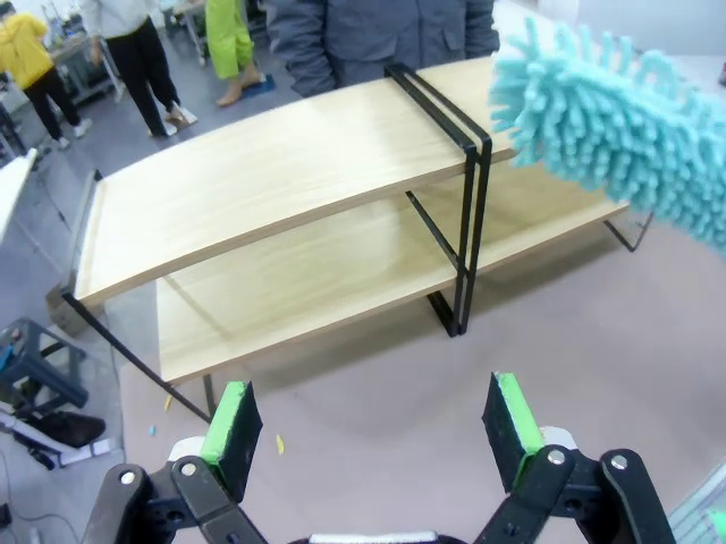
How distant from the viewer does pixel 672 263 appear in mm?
651

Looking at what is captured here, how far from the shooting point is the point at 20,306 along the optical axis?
74.68 inches

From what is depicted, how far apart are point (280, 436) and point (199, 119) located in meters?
2.763

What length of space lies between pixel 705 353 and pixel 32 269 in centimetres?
317.2

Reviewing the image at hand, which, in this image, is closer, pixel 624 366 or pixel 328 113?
pixel 328 113

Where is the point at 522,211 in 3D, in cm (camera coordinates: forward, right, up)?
(55.6, 22.7, 9.6)

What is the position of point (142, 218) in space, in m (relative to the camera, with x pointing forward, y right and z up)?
(0.378, -0.226, 0.062)

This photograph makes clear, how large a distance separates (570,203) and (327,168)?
0.385 metres

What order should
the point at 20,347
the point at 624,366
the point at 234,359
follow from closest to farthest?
the point at 234,359, the point at 624,366, the point at 20,347

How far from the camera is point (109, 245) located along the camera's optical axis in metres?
0.363

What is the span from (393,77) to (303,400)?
0.467 metres

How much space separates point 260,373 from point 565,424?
47.2cm

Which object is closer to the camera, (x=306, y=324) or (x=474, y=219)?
(x=474, y=219)

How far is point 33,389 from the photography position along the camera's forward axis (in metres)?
1.496

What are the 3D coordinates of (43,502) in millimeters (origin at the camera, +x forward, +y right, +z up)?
(1191, -1381, -969)

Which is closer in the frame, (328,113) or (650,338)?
(328,113)

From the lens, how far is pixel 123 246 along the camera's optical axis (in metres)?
0.358

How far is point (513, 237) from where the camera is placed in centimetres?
53.1

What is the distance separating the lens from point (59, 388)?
1406 mm

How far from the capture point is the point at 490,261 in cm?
51.4

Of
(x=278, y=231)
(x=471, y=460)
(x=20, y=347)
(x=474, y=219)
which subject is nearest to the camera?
(x=278, y=231)

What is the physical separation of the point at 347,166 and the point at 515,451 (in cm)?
32.0

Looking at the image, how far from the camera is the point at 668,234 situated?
690 mm
